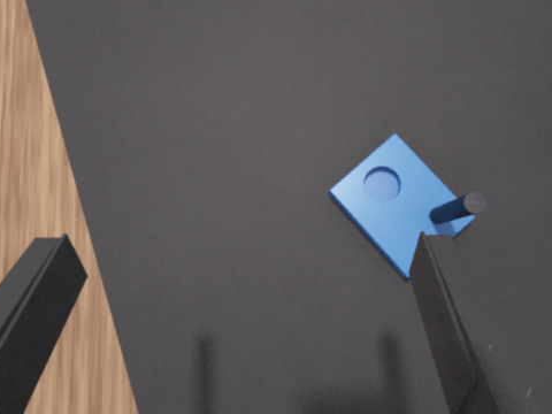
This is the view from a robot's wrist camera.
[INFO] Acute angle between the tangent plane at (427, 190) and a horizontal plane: 0°
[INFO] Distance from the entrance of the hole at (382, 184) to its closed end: 7 mm
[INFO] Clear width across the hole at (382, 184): 20 mm
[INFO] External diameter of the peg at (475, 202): 9 mm
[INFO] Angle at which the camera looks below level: 81°
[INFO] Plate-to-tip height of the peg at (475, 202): 49 mm
